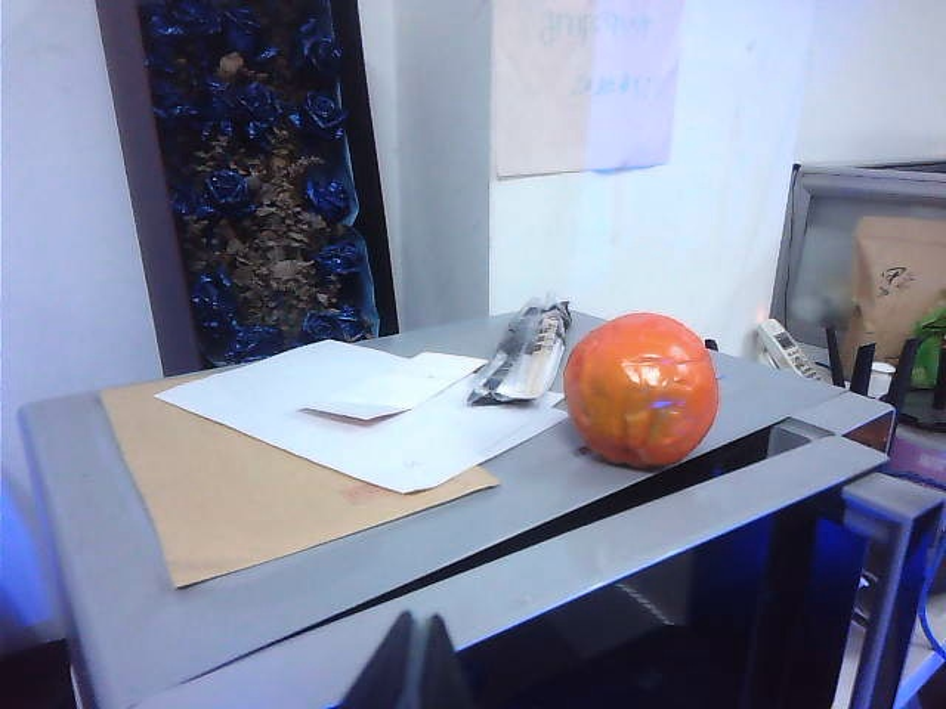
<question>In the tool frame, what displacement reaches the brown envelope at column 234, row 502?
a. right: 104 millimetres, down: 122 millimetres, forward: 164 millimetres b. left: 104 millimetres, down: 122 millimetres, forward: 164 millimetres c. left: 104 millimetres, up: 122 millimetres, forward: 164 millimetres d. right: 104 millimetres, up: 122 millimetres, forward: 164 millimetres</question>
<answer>b</answer>
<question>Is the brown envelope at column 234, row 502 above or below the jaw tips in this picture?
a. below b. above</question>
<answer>b</answer>
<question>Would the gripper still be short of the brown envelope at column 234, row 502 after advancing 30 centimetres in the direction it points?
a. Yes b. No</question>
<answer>b</answer>
